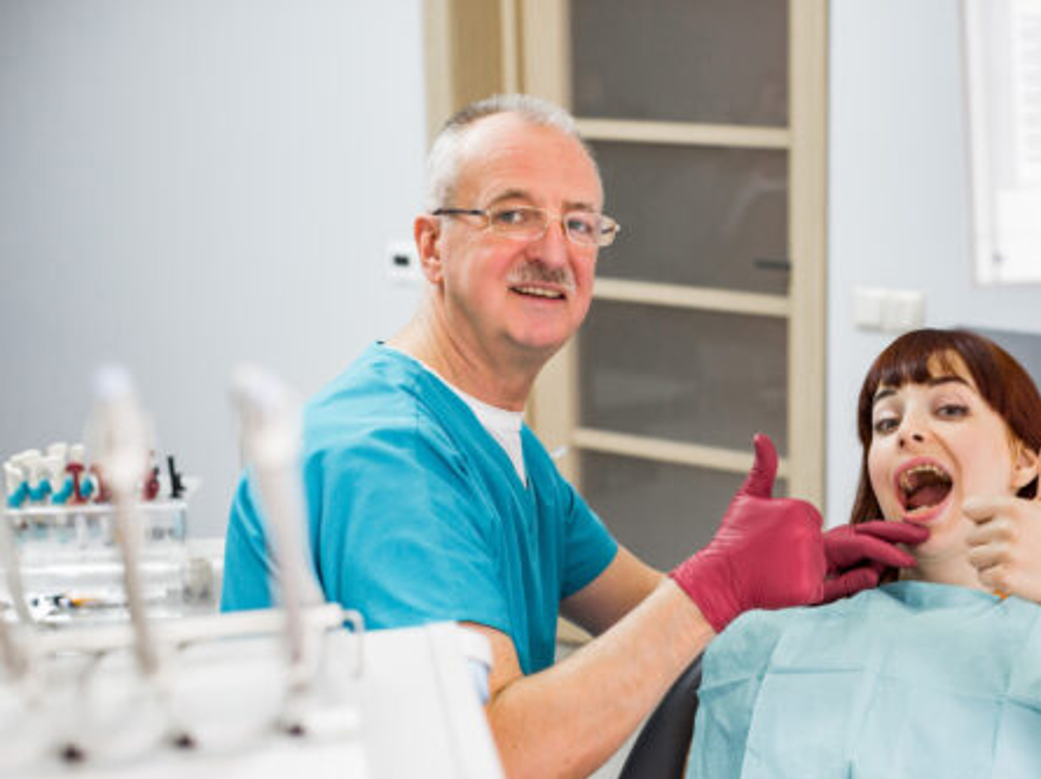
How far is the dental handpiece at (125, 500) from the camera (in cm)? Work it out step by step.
Edges: (125, 370), (139, 672)
Physical size ≈ 12.6 cm
Size in pixels = √((139 − 125)² + (672 − 370)²) = 302 px
Focal length ≈ 1620 px
Distance = focal length × physical size / size in pixels = 1620 × 12.6 / 302 = 67.6 cm
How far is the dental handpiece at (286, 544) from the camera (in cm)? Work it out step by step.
Edges: (254, 366), (305, 731)
Physical size ≈ 15.5 cm
Size in pixels = √((305 − 254)² + (731 − 366)²) = 369 px
Distance = focal length × physical size / size in pixels = 1620 × 15.5 / 369 = 68.0 cm
